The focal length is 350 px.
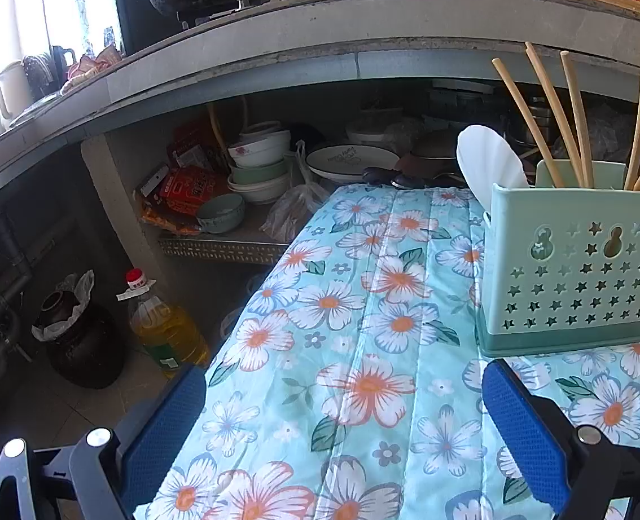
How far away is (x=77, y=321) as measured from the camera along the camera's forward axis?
761 millimetres

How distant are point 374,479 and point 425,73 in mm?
412

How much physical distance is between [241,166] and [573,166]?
0.686m

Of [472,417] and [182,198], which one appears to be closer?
[472,417]

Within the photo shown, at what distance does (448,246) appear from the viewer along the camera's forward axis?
1.174 feet

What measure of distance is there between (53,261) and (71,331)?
475mm

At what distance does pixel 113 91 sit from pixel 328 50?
38.6 cm

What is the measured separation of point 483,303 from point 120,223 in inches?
31.87

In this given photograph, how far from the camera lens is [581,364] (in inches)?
7.85

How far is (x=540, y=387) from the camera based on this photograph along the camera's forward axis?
19.8 centimetres

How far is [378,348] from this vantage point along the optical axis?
0.266 metres

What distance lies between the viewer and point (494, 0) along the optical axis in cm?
24.1

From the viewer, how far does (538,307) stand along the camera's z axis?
8.47 inches

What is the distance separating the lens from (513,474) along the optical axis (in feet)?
0.517

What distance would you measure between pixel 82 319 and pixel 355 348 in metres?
0.858

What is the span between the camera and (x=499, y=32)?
0.260 m

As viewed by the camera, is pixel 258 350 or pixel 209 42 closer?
pixel 258 350

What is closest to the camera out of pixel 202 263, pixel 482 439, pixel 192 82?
pixel 482 439

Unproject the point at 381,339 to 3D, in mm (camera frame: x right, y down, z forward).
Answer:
(50, 65, 273)

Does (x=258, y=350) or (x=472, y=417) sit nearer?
(x=472, y=417)

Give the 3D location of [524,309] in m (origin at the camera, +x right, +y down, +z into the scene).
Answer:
(0.148, 0.036, 0.219)

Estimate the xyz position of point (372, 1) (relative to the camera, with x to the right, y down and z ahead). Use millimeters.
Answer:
(50, -273, 287)

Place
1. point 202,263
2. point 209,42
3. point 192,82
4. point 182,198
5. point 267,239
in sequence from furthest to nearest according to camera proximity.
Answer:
point 202,263
point 182,198
point 267,239
point 192,82
point 209,42
